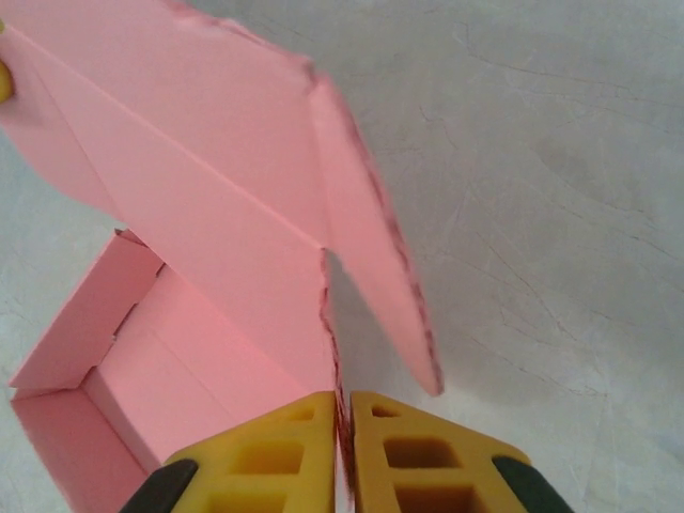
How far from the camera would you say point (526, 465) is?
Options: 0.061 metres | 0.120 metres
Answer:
0.061 metres
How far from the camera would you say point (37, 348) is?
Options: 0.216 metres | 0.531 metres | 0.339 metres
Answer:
0.216 metres
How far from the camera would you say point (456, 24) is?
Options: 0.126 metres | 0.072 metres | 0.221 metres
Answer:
0.221 metres
